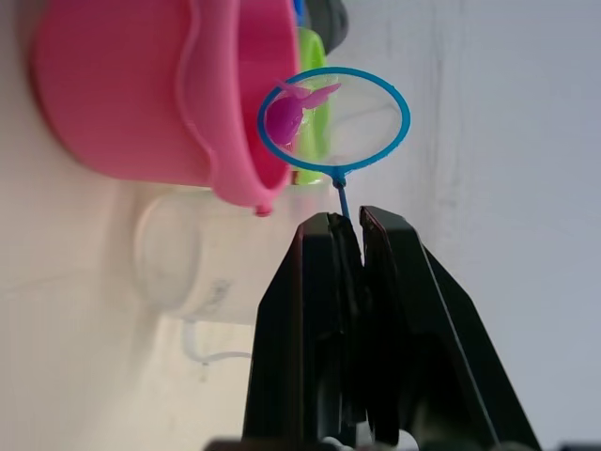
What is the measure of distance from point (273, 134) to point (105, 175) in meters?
0.08

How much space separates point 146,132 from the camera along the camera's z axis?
0.420 ft

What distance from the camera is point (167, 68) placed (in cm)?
11.5

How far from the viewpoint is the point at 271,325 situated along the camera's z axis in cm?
6.3

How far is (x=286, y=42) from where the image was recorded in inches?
7.47

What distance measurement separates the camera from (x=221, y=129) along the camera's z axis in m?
0.12

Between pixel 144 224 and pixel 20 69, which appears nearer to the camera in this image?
pixel 20 69

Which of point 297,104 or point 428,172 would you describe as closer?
point 297,104

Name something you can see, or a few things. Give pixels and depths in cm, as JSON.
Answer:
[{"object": "pink fish", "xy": [287, 114], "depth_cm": 16.4}]

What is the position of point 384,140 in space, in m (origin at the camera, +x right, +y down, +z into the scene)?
(0.039, -0.038, 0.170)

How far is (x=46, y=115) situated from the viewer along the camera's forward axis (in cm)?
13.3

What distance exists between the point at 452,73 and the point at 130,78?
24.83 inches

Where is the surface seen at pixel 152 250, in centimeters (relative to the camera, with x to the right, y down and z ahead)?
(-7.8, 1.5, 19.3)

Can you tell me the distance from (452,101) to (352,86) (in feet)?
1.76

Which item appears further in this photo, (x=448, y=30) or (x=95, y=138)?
(x=448, y=30)

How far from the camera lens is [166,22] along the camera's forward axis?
111 millimetres

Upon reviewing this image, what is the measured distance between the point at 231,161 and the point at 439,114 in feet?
1.97

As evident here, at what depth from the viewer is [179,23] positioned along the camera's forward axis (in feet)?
0.36
